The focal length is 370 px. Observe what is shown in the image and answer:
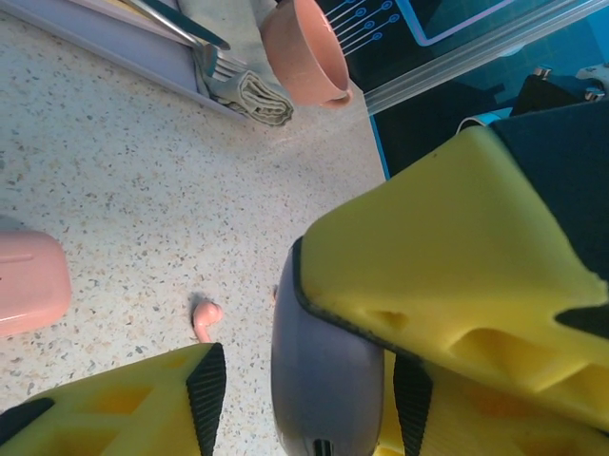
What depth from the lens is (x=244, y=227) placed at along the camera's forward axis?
0.323 metres

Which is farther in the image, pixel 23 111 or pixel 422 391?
pixel 23 111

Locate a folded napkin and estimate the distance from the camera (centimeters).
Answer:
[249, 93], 31.6 centimeters

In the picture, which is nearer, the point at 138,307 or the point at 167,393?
the point at 167,393

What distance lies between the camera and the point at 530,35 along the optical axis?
26.90 inches

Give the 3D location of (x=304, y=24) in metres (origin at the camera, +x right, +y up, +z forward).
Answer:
(-0.001, 0.237, 0.429)

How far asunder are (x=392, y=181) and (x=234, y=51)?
35.1 centimetres

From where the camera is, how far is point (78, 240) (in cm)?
19.9

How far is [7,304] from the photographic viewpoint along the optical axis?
0.486 ft

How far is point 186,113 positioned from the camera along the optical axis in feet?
0.991

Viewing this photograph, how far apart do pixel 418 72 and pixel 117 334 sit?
76.9 centimetres

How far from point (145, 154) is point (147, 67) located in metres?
0.071

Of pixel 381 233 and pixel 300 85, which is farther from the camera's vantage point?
pixel 300 85

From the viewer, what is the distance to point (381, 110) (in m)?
0.832

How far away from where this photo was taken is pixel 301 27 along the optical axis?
36.1cm

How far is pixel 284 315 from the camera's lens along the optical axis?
0.064 m

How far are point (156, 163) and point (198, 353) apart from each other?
20.9cm

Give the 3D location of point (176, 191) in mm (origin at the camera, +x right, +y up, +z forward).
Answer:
(-93, 26, 269)
